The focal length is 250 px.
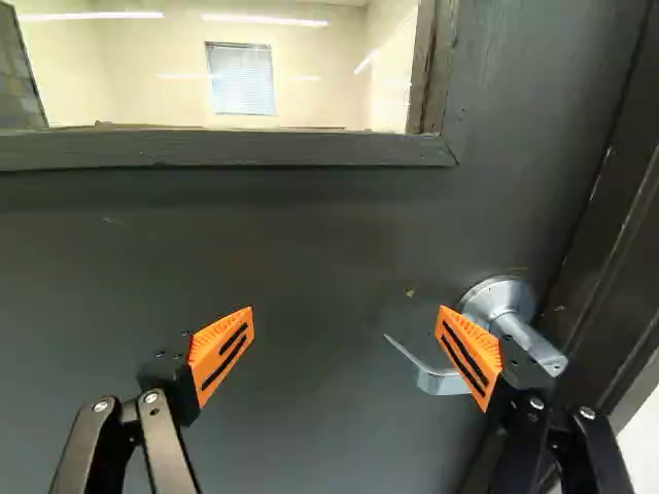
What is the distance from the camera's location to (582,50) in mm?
167

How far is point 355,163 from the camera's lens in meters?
0.17

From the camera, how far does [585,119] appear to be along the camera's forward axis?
0.19 m

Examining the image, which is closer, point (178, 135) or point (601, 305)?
point (178, 135)

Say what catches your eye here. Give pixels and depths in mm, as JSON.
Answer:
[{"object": "door", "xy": [309, 237], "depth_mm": 195}]

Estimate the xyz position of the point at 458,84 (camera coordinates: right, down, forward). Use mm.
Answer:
(81, -118, 165)

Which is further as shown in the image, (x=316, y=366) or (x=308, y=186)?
(x=316, y=366)

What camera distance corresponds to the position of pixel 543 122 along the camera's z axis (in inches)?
7.25

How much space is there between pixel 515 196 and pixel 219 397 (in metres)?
0.34

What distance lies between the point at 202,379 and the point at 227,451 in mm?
234

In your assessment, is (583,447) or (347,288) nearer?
(583,447)

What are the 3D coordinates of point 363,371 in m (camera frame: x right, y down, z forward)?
(0.027, 0.121, 0.264)

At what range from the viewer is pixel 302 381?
10.07 inches

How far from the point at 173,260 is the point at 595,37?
350 millimetres

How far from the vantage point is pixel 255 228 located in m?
0.19

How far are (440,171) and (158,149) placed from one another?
0.638 feet

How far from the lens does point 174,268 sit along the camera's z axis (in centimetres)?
18.9

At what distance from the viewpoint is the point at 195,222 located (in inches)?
7.01
